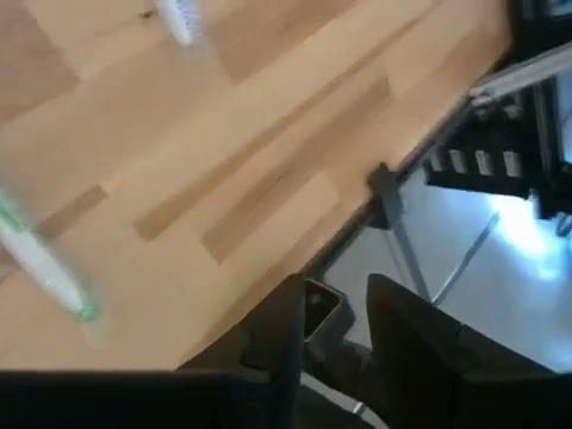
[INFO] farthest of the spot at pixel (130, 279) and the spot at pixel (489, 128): the spot at pixel (489, 128)
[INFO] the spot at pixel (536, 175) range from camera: 54cm
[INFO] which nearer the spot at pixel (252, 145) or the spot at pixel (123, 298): the spot at pixel (123, 298)
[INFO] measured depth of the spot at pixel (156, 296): 24cm
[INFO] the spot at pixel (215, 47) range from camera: 24cm
